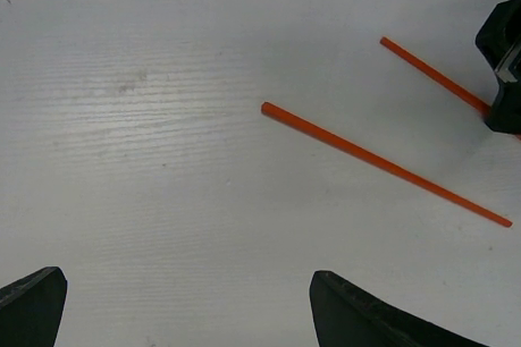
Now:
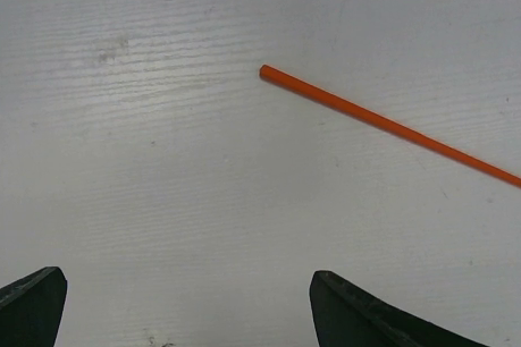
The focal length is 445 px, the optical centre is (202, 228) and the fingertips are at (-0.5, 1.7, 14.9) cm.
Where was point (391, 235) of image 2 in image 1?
[374, 255]
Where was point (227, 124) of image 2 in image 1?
[231, 151]
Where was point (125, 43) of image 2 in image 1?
[144, 77]
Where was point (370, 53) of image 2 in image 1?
[357, 96]
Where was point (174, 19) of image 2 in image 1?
[188, 59]
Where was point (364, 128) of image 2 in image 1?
[351, 160]
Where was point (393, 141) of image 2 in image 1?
[376, 173]
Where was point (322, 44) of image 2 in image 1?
[316, 87]
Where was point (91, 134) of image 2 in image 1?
[108, 155]
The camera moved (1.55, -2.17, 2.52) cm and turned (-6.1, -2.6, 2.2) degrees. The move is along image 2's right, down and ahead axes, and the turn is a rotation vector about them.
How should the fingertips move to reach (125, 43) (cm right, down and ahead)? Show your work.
In image 1: (144, 77)
Lens distortion: small
Corrected for the turn = (144, 77) rotated by (6.1, 2.6, -2.2) degrees = (156, 25)
Parallax in x = 156 - 125 = 31 px
Pixels from centre = 156 - 202 = -46 px
Depth = (focal length * move right - pixels from centre * move ahead) / parallax = (445 * 1.55 - (-46) * 2.52) / 31 = (689.75 - (-115.92)) / 31 = 805.67 / 31 = 26.0 cm
Right of the camera = (x - centre x) * depth / focal length = (125 - 202) * 26.0 / 445 = -4.5 cm
Down from the camera = (y - centre y) * depth / focal length = (43 - 228) * 26.0 / 445 = -10.8 cm
Offset = (right, down, depth) - fingertips = (-4.5, -10.8, 26.0) - (-0.5, 1.7, 14.9) = (-4.0, -12.5, 11.1) cm
Between the fingers? no
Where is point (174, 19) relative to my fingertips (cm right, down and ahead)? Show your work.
In image 1: (188, 59)
Lens distortion: small
Corrected for the turn = (188, 59) rotated by (6.1, 2.6, -2.2) degrees = (200, 3)
Parallax in x = 200 - 174 = 26 px
Pixels from centre = 200 - 202 = -2 px
Depth = (focal length * move right - pixels from centre * move ahead) / parallax = (445 * 1.55 - (-2) * 2.52) / 26 = (689.75 - (-5.04)) / 26 = 694.79 / 26 = 26.7 cm
Right of the camera = (x - centre x) * depth / focal length = (174 - 202) * 26.7 / 445 = -1.7 cm
Down from the camera = (y - centre y) * depth / focal length = (19 - 228) * 26.7 / 445 = -12.5 cm
Offset = (right, down, depth) - fingertips = (-1.7, -12.5, 26.7) - (-0.5, 1.7, 14.9) = (-1.2, -14.2, 11.8) cm
Between the fingers? no
